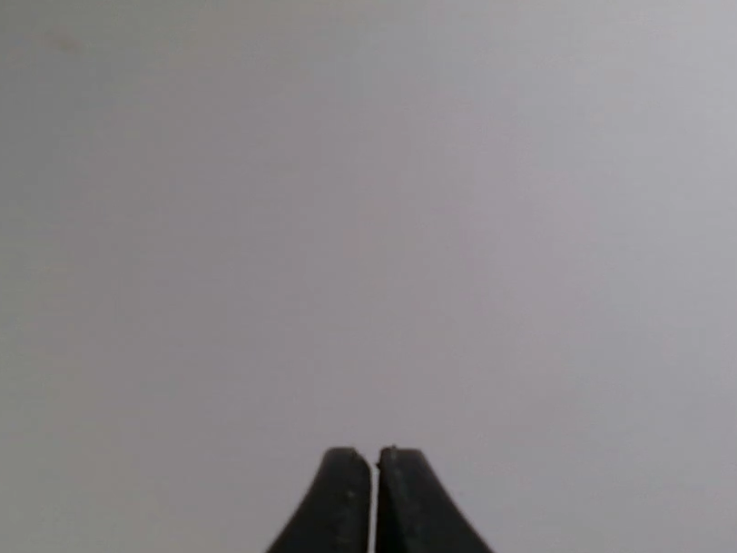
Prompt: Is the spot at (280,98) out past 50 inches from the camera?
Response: Nope

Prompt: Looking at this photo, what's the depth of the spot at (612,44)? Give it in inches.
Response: 22.3

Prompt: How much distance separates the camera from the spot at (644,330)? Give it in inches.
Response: 20.8

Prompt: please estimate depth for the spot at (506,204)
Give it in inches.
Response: 21.6

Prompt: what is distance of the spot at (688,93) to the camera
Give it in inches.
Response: 21.9

